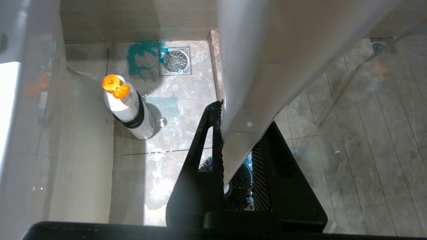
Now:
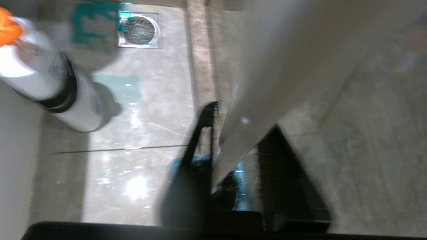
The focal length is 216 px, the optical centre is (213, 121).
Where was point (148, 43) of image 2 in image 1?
[183, 70]
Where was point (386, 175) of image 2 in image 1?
[380, 169]
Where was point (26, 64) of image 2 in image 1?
[125, 104]
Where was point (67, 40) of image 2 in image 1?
[126, 73]
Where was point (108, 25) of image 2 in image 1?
[153, 59]
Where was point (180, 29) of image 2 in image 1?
[206, 57]
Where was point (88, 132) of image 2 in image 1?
[145, 140]
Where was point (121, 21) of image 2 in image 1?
[162, 55]
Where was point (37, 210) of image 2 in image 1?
[115, 193]
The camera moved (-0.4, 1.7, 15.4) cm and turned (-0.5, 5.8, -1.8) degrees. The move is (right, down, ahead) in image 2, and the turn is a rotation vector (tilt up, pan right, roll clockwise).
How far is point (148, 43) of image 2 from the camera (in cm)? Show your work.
Same point in image 1: (183, 70)
Lens distortion: small
With the camera's turn undone = (183, 70) rotated by (0.5, -5.8, 1.8) degrees = (162, 66)
Parallax in y = 66 − 43 = 23 px
Pixels from centre = 66 − 121 = -55 px
Depth = (focal length × move down − pixels from centre × move ahead) ÷ parallax = (216 × 1.7 − (-55) × 15.4) ÷ 23 = (367.2 − (-847)) ÷ 23 = 1214.2 ÷ 23 = 52.8 cm
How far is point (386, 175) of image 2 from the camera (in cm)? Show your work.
Same point in image 1: (380, 169)
Lens distortion: small
With the camera's turn undone = (380, 169) rotated by (0.5, -5.8, 1.8) degrees = (346, 168)
Parallax in x = 346 − 386 = -40 px
Pixels from centre = 346 − 213 = 133 px
Depth = (focal length × move right − pixels from centre × move ahead) ÷ parallax = (216 × (-0.4) − 133 × 15.4) ÷ (-40) = (-86.4 − 2048.2) ÷ (-40) = -2134.6 ÷ (-40) = 53.4 cm
